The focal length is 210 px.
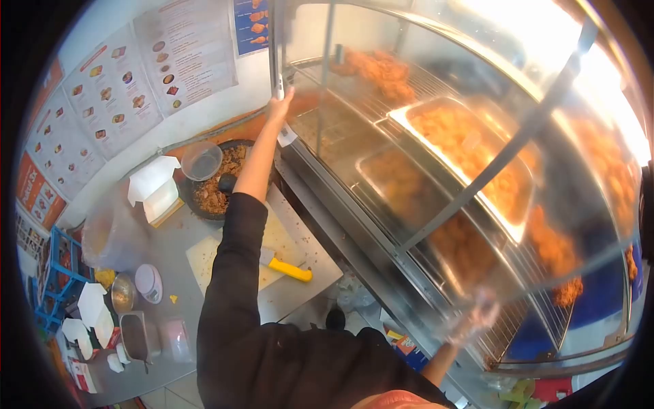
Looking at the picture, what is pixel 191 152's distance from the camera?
0.667 m

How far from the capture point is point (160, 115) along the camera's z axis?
0.469 meters

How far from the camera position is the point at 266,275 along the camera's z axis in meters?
0.578

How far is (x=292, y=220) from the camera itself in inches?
27.33

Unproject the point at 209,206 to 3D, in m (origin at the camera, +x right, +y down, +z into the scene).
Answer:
(-0.444, -0.023, 0.630)

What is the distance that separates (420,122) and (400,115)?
0.234 ft

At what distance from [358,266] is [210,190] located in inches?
23.01

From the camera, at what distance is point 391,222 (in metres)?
0.542

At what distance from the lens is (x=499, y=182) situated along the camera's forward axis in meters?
0.375

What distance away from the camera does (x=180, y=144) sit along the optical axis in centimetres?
61.3

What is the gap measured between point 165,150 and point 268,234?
0.544 m

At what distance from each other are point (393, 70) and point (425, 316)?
0.750 metres

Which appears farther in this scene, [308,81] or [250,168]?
[308,81]

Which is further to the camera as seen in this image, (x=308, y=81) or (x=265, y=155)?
(x=308, y=81)

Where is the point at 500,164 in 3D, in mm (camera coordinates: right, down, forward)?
(192, -57, 186)

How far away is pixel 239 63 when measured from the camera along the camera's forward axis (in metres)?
0.528

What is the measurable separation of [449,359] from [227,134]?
1.020 metres

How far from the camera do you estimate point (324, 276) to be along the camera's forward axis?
2.077ft

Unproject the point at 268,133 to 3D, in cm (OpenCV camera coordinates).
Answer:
(-14.3, -16.4, 39.7)

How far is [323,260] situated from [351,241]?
0.357 feet
